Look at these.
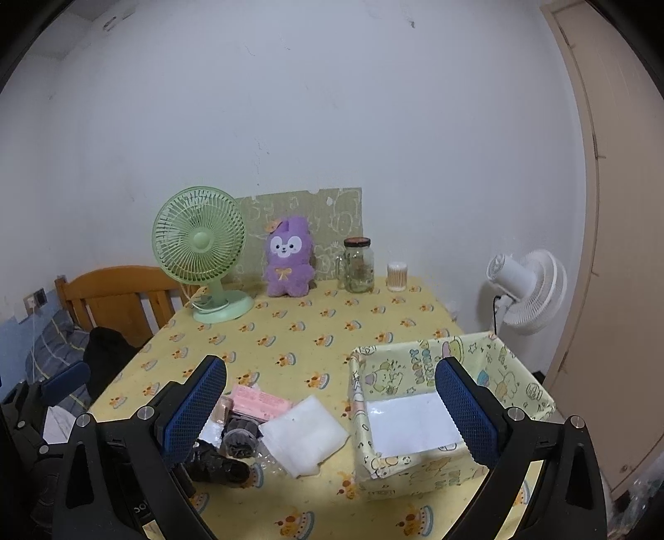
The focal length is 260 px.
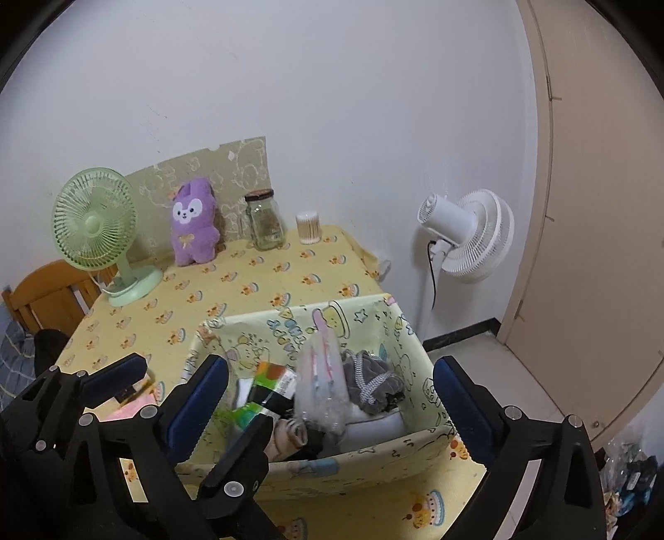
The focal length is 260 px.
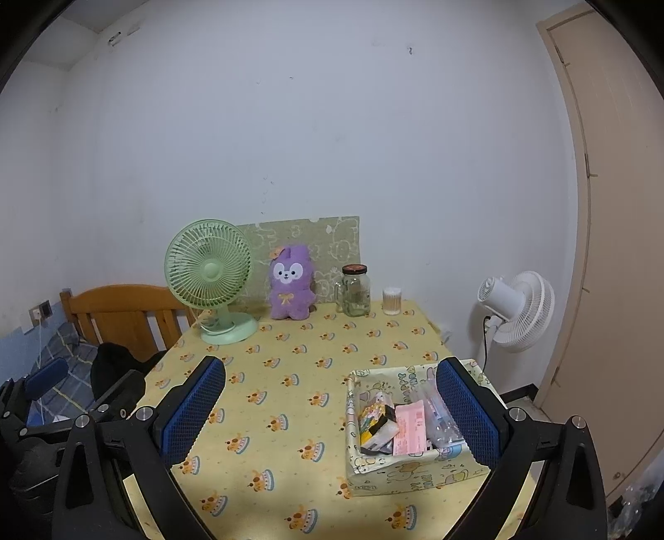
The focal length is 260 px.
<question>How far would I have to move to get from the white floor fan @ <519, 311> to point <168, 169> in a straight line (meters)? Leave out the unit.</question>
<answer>1.260</answer>
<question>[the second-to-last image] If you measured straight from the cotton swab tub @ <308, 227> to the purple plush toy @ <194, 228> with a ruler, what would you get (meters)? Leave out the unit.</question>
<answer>0.280</answer>
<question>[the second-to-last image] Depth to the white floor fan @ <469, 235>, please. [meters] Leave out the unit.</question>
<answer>0.612</answer>
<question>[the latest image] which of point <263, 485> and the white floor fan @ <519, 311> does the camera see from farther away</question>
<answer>white floor fan @ <519, 311></answer>
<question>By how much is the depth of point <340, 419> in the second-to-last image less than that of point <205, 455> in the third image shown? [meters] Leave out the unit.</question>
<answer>0.111</answer>
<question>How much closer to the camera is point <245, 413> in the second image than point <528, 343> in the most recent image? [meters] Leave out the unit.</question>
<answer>0.403</answer>
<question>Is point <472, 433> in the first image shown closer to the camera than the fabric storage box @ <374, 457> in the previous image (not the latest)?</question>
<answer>Yes.</answer>
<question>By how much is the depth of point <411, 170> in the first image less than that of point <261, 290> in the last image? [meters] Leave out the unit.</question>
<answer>0.149</answer>
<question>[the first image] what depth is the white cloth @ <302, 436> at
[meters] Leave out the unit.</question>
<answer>0.240</answer>
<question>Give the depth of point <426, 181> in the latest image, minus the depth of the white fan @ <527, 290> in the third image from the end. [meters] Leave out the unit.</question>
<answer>0.123</answer>
